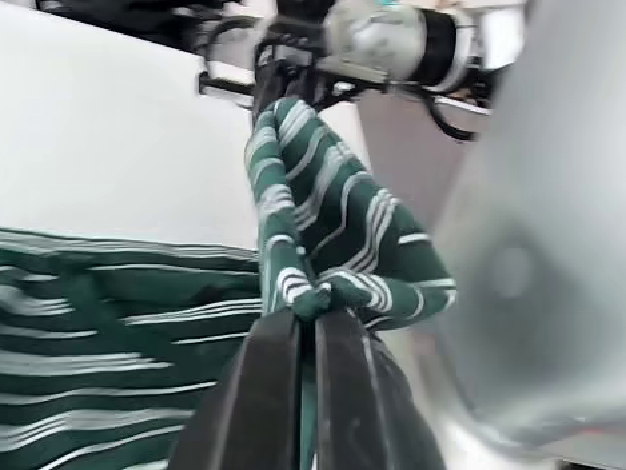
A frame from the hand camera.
Query: From the camera, how far is point column 593, row 191? (Unit: millimeters) No need to be exact.
Result: Point column 593, row 191 sits about 178 millimetres away.
Query: From where this photo was taken, how far away is point column 12, row 357? (Unit: millimeters) No need to be exact.
Result: It's about 185 millimetres away.
Query: Which is farther from the spot the photo was taken from, point column 423, row 35 or point column 82, row 446?
Result: Looks like point column 423, row 35.
Query: distance camera point column 435, row 76
(Unit: millimeters) No need to be exact.
Result: 376 millimetres from the camera.
Query: How long would a straight line from point column 617, row 246 to point column 82, row 446 be? (Unit: millimeters) No need to be exact.
Result: roughly 238 millimetres
Query: how far is point column 435, row 76 from point column 593, row 191 in real life
(Unit: millimeters) No need to be exact.
Result: Close to 232 millimetres.
Query: Along the viewing direction, how far away is point column 393, row 423? (Unit: millimeters) No need to be exact.
Result: Around 58 millimetres.
